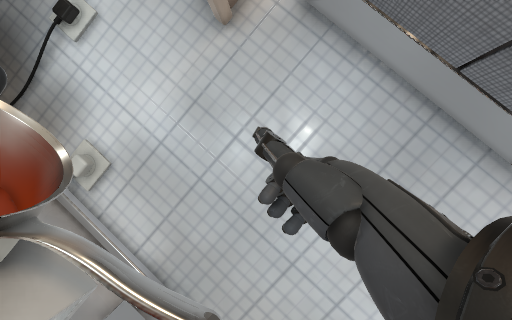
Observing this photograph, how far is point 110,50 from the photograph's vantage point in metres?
0.491

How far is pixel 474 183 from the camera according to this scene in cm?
41.1

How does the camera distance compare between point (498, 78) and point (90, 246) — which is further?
point (498, 78)

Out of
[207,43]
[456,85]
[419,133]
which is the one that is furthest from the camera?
[207,43]

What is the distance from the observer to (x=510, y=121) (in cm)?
33.1

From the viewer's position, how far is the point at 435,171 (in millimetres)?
419

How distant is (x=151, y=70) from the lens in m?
0.480

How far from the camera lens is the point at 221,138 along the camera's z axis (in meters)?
0.464

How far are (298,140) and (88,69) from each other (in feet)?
1.619

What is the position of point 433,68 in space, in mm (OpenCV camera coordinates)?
(284, -146, 353)

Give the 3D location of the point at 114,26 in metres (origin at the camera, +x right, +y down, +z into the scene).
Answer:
(-0.313, -0.296, 0.489)

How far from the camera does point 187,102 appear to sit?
472mm

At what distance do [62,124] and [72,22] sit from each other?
0.742 feet

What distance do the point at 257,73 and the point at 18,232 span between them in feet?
1.358

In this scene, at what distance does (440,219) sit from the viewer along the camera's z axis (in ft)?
0.205

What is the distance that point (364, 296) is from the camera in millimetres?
435

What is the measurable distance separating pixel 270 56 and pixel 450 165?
0.405 m

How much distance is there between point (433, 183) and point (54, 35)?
0.868 m

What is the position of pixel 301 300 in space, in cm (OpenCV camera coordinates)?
(9.2, 28.5, 44.9)

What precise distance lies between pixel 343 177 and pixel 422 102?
0.455 metres

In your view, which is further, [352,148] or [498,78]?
[352,148]

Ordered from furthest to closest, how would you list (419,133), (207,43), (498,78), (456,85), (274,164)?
(207,43), (419,133), (456,85), (498,78), (274,164)

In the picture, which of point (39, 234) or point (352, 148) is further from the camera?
point (352, 148)
